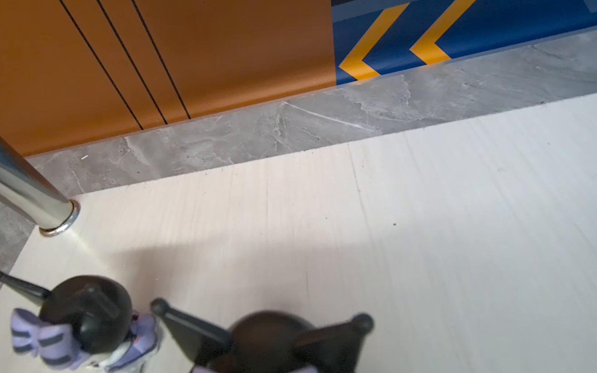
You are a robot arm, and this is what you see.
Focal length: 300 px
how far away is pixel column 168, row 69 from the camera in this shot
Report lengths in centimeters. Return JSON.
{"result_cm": 36.9}
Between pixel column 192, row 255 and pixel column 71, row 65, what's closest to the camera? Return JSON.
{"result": "pixel column 192, row 255"}
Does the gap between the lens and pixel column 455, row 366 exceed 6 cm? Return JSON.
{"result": true}
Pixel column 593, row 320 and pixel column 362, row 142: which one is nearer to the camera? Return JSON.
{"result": "pixel column 593, row 320"}
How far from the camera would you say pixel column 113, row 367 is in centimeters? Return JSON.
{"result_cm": 12.2}
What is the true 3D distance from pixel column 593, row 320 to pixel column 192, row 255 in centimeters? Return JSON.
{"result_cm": 18.0}
